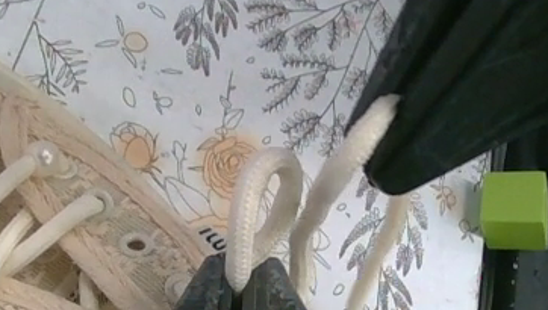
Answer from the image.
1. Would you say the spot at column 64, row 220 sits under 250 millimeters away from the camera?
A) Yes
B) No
A)
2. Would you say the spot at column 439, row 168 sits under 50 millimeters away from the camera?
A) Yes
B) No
B)
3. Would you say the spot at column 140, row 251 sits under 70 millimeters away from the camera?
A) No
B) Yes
A)
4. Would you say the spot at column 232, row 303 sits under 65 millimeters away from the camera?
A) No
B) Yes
A)
